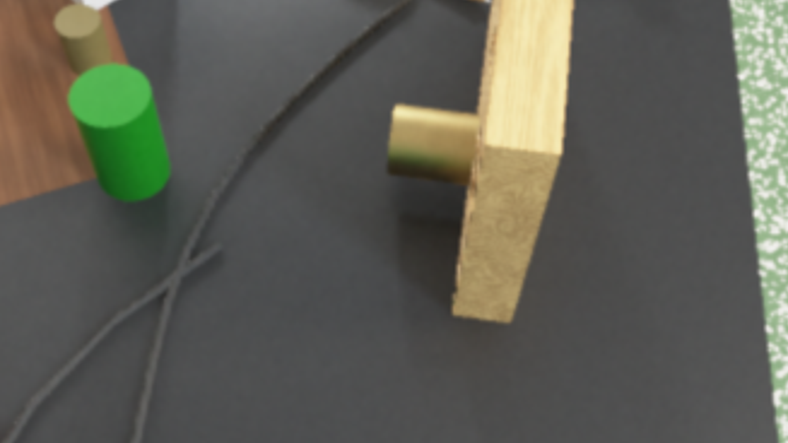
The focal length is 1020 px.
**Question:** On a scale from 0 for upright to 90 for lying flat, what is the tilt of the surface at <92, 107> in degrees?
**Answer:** 89 degrees

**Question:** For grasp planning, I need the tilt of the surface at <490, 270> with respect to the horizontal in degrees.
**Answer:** 90 degrees

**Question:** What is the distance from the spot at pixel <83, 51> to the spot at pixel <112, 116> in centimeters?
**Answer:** 9.7 cm

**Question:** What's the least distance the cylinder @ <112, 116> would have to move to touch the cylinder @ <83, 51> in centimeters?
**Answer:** 5.3 cm

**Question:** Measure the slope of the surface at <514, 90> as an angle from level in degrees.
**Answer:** 0 degrees

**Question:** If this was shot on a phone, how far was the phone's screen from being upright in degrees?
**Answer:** 57 degrees

